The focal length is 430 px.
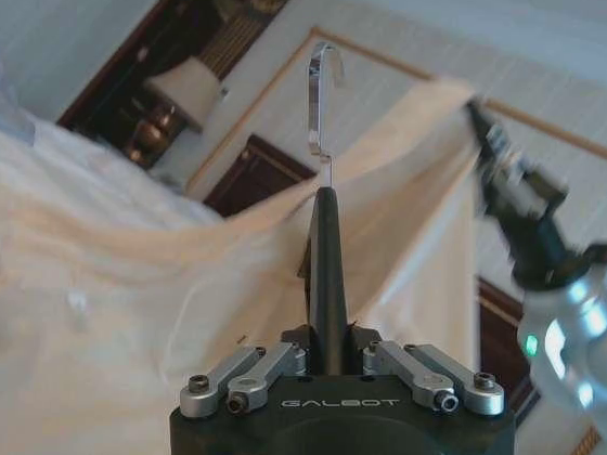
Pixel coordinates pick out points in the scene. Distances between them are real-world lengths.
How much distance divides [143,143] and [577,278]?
256.5 cm

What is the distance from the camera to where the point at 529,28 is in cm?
224.4

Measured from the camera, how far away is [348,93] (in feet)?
8.21

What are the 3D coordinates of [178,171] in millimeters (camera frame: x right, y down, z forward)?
(-803, -357, 2755)

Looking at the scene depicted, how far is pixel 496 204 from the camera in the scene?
391 millimetres

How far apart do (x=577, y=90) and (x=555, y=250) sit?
2085 millimetres

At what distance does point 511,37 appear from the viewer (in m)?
2.26

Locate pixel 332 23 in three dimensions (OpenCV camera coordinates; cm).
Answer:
(18.3, -129.9, 275.0)

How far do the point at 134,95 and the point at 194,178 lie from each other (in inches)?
54.29

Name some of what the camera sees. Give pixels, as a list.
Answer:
- stretched cloth (389, 235)

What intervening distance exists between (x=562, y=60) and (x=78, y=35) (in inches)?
127.44

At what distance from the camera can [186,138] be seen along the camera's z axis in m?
2.84

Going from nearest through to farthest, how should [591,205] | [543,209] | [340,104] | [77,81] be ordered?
[543,209], [591,205], [340,104], [77,81]

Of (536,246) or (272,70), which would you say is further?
(272,70)

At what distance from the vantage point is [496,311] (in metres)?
1.76

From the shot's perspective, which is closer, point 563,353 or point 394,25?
point 563,353

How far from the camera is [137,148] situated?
259.3 centimetres

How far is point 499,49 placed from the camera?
2.26 m
